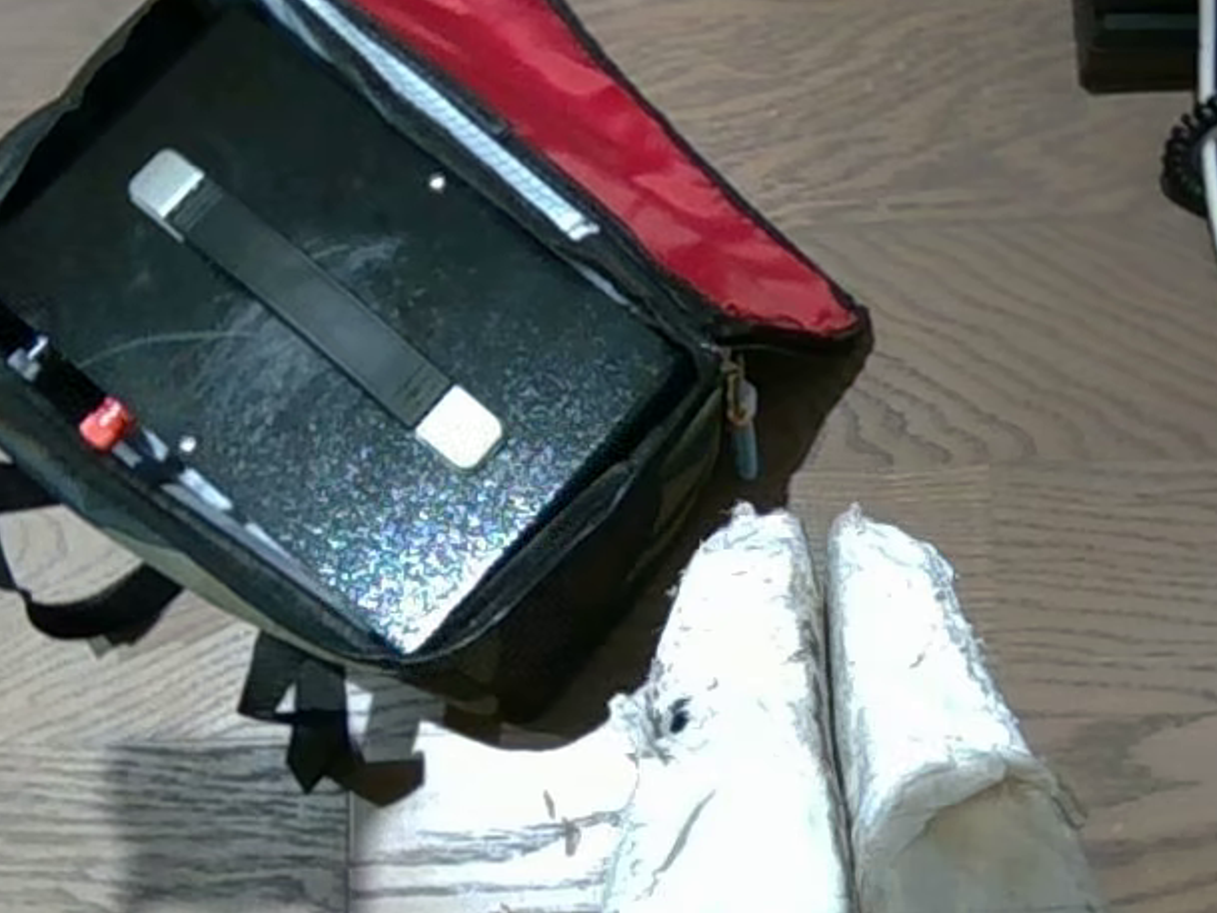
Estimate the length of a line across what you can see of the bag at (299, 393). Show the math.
Real size ~ 42.7 cm
Edge pixels: (68, 637), (613, 64)
Size in the image = sqrt((613 - 68)**2 + (637 - 64)**2) = 791 px
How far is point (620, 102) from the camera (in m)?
0.707
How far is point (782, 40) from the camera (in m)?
0.724
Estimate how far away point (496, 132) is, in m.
0.550
